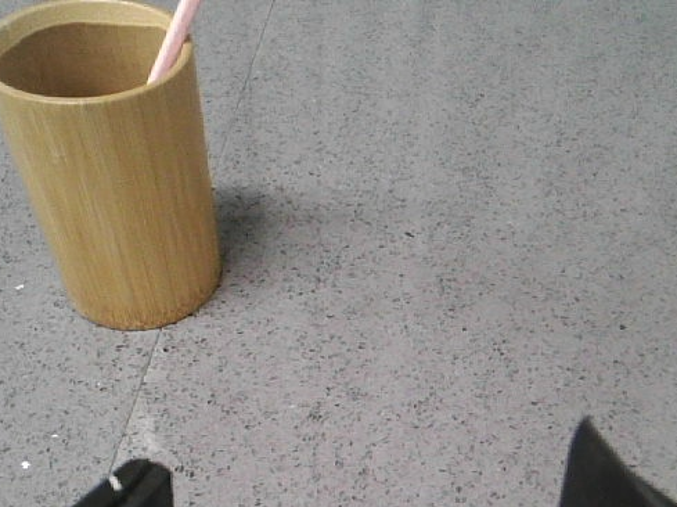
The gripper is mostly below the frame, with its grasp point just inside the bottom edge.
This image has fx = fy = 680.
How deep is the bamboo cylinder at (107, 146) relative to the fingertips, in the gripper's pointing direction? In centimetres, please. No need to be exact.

Moving straight along its axis, the tool tip reaches the level of the bamboo cylinder at (107, 146) after 17 centimetres.

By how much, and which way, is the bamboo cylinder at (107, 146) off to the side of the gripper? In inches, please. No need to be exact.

I need to move sideways to line up with the bamboo cylinder at (107, 146), and the move is 4 inches left.

